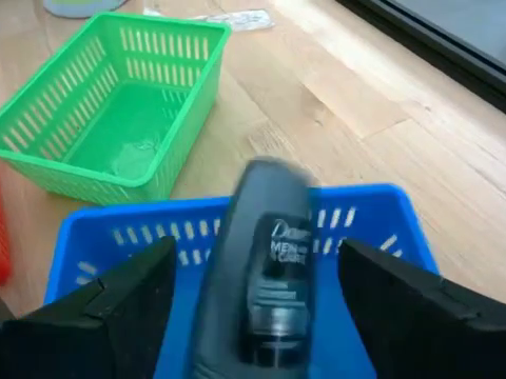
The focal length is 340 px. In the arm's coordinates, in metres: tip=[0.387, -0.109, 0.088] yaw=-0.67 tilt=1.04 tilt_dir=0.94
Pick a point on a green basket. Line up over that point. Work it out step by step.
Green basket: at (110, 100)
Where the gripper would land: (254, 336)
Error right in the image ≈ -0.113 m
Error up in the image ≈ 0.194 m
Image right, in the arm's axes = (cos(yaw), sin(yaw)) = (cos(-0.67), sin(-0.67)) = (0.784, -0.621)
Image up, in the arm's axes = (-sin(yaw), cos(yaw)) = (0.621, 0.784)
Move = error right · image right + error up · image up = -0.113 · (0.784, -0.621) + 0.194 · (0.621, 0.784) = (0.032, 0.222) m
Target = tip + move = (0.387, -0.109) + (0.032, 0.222) = (0.419, 0.113) m
Distance to move = √(0.032² + 0.222²) = 0.224 m
Lined up already (within 0.02 m)? 0.224 ≥ 0.02, so no
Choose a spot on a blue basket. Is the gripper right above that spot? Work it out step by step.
Blue basket: at (199, 237)
Where the gripper would land: (254, 336)
Error right in the image ≈ -0.025 m
Error up in the image ≈ 0.036 m
Image right, in the arm's axes = (cos(yaw), sin(yaw)) = (cos(-0.67), sin(-0.67)) = (0.784, -0.621)
Image up, in the arm's axes = (-sin(yaw), cos(yaw)) = (0.621, 0.784)
Move = error right · image right + error up · image up = -0.025 · (0.784, -0.621) + 0.036 · (0.621, 0.784) = (0.003, 0.044) m
Target = tip + move = (0.387, -0.109) + (0.003, 0.044) = (0.390, -0.065) m
Distance to move = √(0.003² + 0.044²) = 0.044 m
Lined up (within 0.02 m)? 0.044 ≥ 0.02, so no
